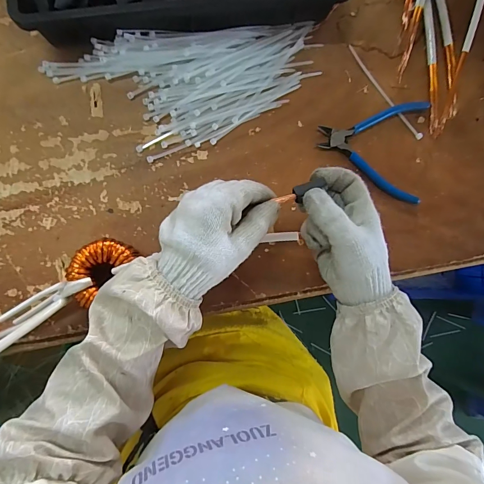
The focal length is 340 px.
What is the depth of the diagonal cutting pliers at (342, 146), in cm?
42.5
